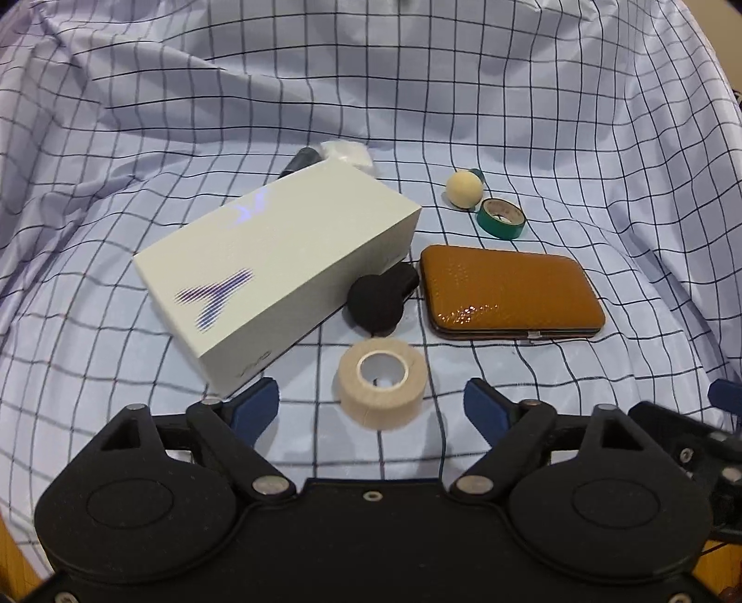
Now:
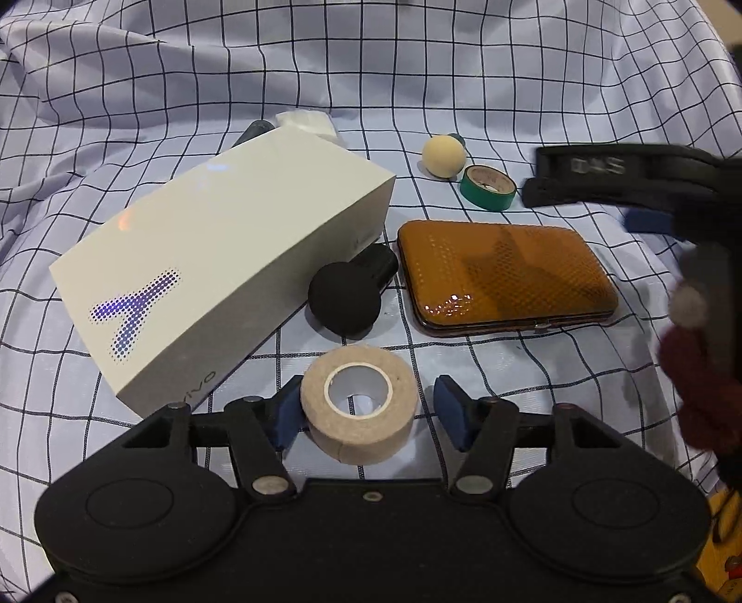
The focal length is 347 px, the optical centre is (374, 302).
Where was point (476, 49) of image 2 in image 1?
[499, 91]
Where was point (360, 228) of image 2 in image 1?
[390, 249]
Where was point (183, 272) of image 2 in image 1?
[256, 271]
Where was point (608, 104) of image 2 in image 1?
[618, 142]
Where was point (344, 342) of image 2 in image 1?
[373, 337]
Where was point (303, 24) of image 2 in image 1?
[347, 62]
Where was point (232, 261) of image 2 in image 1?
[293, 267]
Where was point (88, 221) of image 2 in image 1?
[151, 221]
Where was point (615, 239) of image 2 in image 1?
[612, 267]
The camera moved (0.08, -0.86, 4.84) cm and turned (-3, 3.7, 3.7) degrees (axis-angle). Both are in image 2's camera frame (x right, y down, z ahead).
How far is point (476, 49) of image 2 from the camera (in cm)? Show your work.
Same point in image 1: (499, 91)
Lens distortion: too large to triangulate
Depth by eye: about 29.2 cm
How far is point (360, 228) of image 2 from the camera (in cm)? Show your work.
Same point in image 1: (390, 249)
Lens distortion: small
With the camera's turn undone = (390, 249) rotated by (3, -3.7, -3.7) degrees = (364, 230)
Shift in x = 364 - 360 = 4 px, too small to triangulate
Depth by eye: about 19.2 cm
